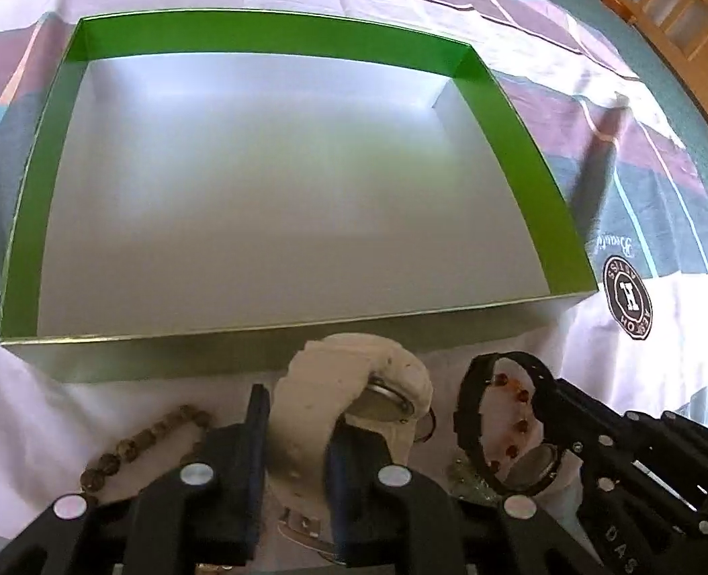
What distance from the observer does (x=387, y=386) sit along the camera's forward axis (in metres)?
0.12

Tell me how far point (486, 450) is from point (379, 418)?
13.4cm

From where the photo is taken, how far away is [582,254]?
21.0cm

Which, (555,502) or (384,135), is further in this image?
(384,135)

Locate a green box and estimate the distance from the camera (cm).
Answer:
(44, 148), 14.4 cm

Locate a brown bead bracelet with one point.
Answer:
(152, 442)

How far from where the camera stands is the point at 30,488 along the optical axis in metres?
0.14

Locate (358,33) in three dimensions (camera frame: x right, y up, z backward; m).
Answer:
(0.009, 0.173, -0.246)

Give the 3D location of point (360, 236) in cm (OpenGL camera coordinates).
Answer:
(0.4, 3.1, -25.1)

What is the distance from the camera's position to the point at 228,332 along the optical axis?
0.13 meters

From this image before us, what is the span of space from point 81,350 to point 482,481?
0.19 metres

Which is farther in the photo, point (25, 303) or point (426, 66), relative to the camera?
point (426, 66)

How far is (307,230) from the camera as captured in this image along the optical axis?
0.790ft

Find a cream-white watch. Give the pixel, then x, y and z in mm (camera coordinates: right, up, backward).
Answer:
[359, 375], at (2, -23, -107)

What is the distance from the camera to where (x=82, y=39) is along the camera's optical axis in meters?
0.18

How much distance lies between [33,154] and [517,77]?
482mm

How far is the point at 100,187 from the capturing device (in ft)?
0.69

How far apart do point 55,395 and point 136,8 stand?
35.8cm

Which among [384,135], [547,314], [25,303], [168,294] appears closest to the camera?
[25,303]

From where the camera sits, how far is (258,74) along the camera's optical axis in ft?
0.85
